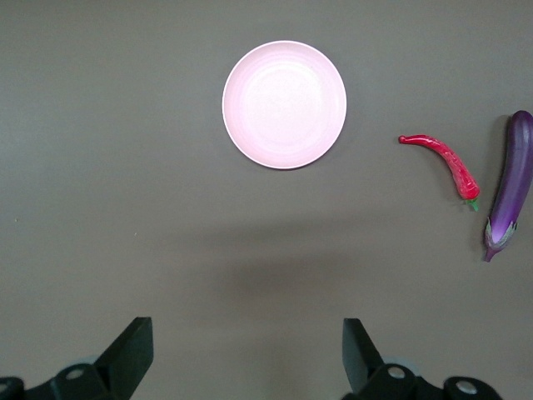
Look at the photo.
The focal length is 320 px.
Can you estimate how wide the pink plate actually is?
Approximately 195 millimeters.
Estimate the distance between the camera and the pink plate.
Approximately 523 millimeters.
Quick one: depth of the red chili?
Approximately 520 millimeters.
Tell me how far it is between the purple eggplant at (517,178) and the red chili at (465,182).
Approximately 76 millimeters.
